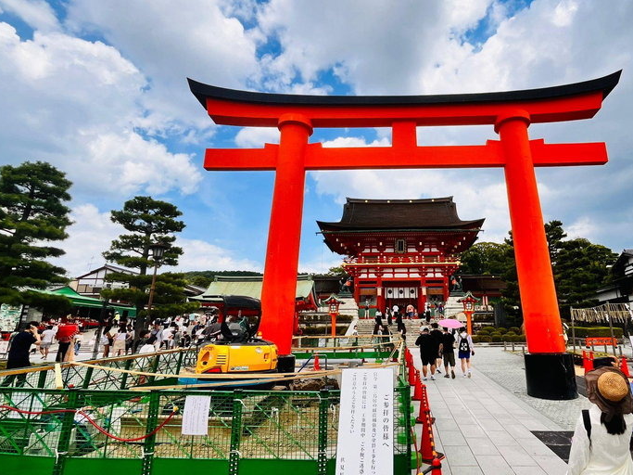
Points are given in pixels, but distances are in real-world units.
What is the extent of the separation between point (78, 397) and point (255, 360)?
293cm

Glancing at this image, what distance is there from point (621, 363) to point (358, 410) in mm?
10720

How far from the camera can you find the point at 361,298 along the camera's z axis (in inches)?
1104

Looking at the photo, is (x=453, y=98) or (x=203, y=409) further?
(x=453, y=98)

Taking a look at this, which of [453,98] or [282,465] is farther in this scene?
[453,98]

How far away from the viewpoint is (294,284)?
8092mm

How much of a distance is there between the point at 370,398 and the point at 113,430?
2930 millimetres

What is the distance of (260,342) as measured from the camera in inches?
263

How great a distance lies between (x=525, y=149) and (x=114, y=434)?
9.52 metres

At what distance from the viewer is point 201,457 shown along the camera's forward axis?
3.99 metres

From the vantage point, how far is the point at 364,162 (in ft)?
28.9

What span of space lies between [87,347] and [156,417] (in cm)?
2083

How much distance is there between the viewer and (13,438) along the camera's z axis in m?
3.93

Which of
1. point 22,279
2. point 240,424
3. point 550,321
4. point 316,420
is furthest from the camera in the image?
point 22,279

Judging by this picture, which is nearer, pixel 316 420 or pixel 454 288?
pixel 316 420

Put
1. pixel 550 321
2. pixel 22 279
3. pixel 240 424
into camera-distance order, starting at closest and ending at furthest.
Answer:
pixel 240 424, pixel 550 321, pixel 22 279

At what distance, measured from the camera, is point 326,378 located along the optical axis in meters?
8.41

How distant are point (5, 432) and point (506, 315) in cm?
2752

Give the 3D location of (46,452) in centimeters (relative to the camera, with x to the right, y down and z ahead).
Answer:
(-316, 252, 429)

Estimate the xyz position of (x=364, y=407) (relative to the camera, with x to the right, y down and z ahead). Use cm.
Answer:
(46, 162, 339)

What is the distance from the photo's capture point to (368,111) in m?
9.12

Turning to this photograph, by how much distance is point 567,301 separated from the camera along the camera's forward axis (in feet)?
72.0

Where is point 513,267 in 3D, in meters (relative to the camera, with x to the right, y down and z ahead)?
(12.70, 1.93, 22.47)
